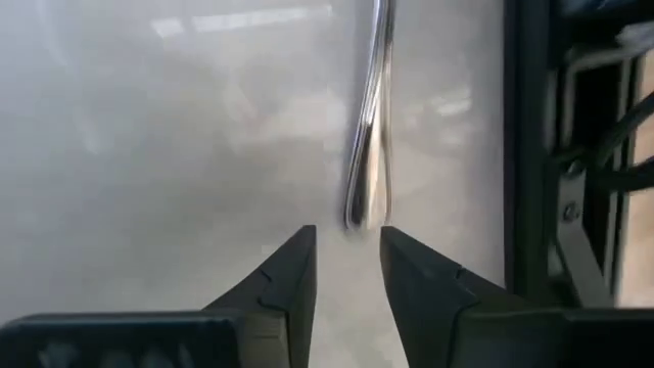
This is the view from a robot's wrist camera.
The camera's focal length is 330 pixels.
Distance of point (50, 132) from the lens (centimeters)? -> 8.6 centimetres
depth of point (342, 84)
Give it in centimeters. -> 11.9 centimetres
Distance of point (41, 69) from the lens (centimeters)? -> 8.2 centimetres
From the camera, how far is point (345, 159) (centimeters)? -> 12.8 centimetres
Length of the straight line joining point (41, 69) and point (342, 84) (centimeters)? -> 8.6 centimetres
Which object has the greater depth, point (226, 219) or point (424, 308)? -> Point (226, 219)
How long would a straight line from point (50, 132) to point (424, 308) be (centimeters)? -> 10.3 centimetres
